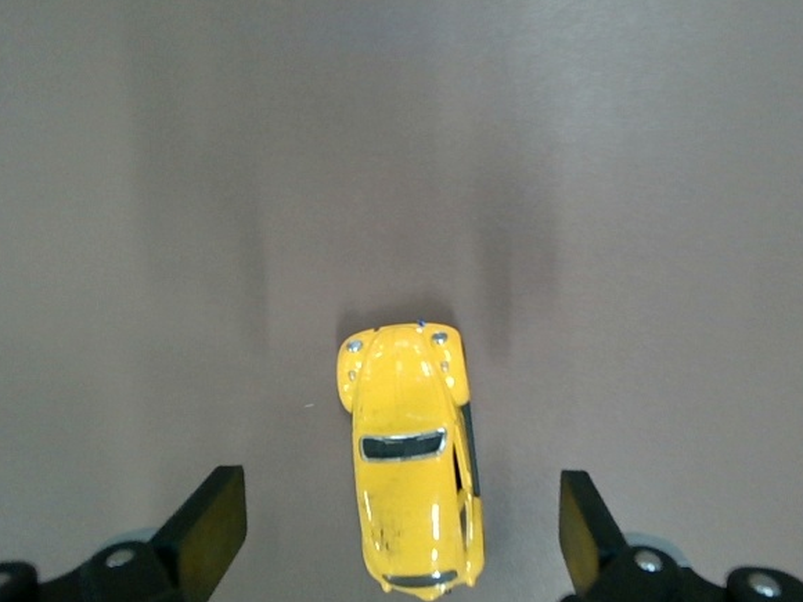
How far should the end effector advance along its axis to be level with the car? Tell me briefly.
Answer:
0.023 m forward.
In end-effector terms, how much left/right and up/down until the tool tip points at the car? Tell me briefly.
Answer:
Translate 0.002 m left and 0.024 m up.
